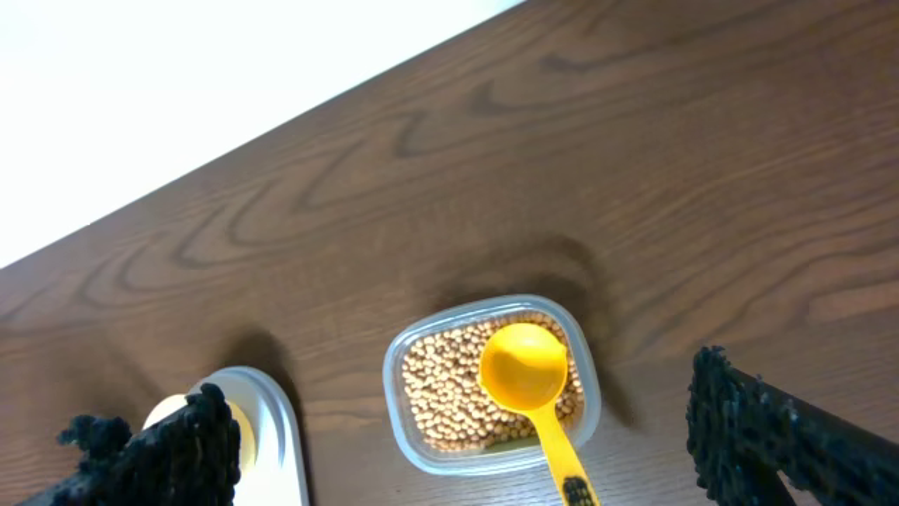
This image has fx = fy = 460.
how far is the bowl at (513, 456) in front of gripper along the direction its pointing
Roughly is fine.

Still 16 centimeters.

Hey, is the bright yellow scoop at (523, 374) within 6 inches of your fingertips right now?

No

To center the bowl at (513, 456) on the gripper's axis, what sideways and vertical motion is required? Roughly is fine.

Aligning the claw with the bowl at (513, 456) in the tool frame takes 5 centimeters right and 20 centimeters down.

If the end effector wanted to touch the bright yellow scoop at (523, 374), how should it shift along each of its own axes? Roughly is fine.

Shift 6 centimeters right, 16 centimeters down and 20 centimeters forward.

